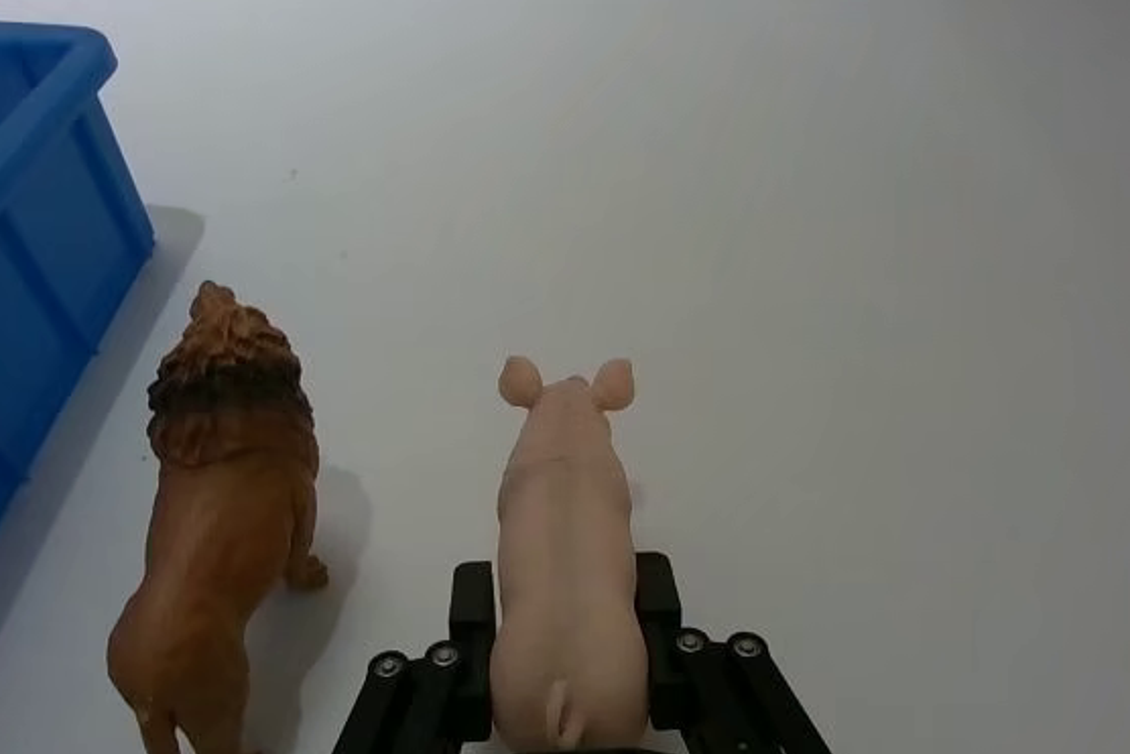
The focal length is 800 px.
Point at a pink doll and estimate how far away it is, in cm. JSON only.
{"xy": [563, 551], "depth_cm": 15.5}
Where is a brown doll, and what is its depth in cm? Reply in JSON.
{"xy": [220, 543], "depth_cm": 15.4}
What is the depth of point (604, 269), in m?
0.282
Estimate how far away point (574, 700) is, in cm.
14.0
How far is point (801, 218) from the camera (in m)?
0.301
